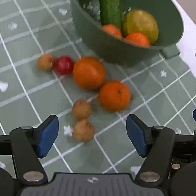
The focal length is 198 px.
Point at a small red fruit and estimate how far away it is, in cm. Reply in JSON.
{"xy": [64, 65], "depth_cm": 26.7}
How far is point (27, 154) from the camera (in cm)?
7.5
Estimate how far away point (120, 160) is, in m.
0.240
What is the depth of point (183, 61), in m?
0.371
